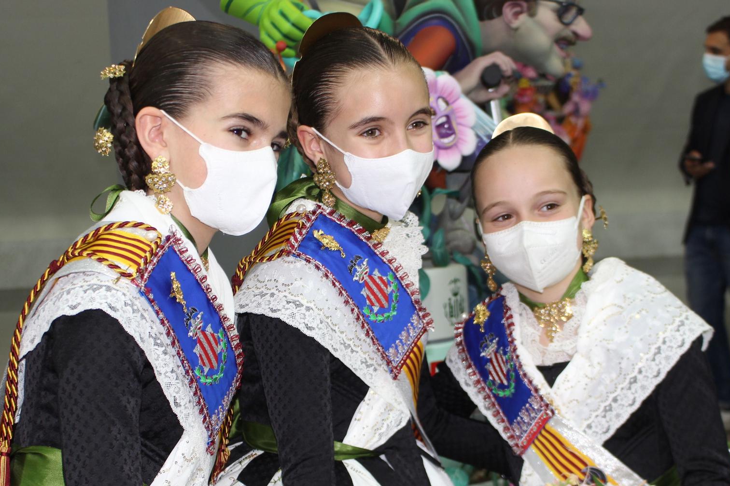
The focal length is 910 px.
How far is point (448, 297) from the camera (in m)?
2.533
